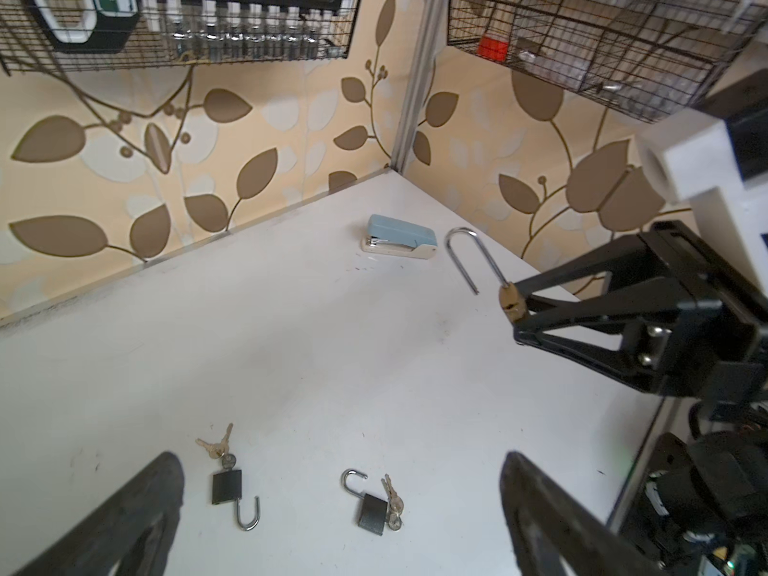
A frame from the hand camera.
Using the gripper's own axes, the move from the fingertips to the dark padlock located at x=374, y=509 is 38 mm right, 289 mm down and 161 mm forward.
